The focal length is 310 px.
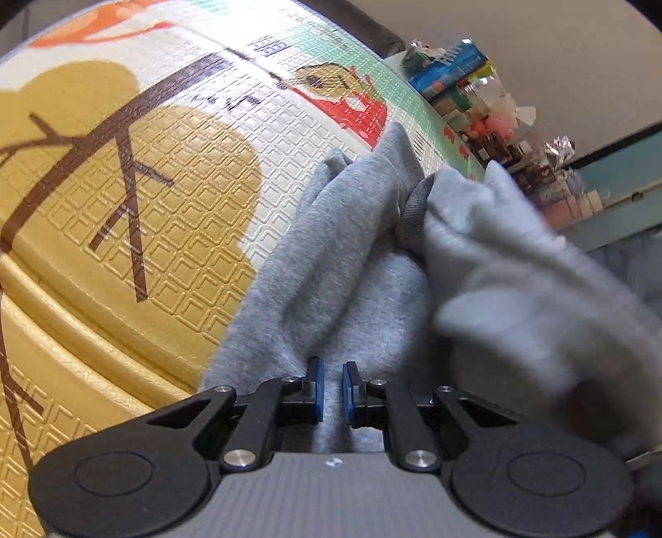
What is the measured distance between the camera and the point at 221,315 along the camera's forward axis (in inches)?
6.49

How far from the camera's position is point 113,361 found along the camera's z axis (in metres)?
0.12

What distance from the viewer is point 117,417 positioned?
11.4cm

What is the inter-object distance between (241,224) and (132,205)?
0.07 meters

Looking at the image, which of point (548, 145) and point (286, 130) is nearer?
point (286, 130)

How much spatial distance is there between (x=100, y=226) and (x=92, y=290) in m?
0.04

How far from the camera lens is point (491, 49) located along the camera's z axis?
0.82 m

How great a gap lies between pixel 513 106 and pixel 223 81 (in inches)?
28.05

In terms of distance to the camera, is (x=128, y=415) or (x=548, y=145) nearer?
(x=128, y=415)

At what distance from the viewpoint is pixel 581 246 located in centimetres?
152.6

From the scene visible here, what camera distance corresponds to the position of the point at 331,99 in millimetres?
312

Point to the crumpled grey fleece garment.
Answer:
(517, 298)

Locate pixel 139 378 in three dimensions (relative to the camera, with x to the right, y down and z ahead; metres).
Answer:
(-0.098, 0.044, 0.128)

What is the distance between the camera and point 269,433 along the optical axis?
6.8 centimetres

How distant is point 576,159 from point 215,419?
1677mm

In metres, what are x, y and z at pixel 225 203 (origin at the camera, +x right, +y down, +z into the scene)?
(-0.071, -0.055, 0.187)

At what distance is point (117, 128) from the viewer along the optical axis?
15.2 centimetres

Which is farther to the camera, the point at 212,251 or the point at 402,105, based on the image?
the point at 402,105
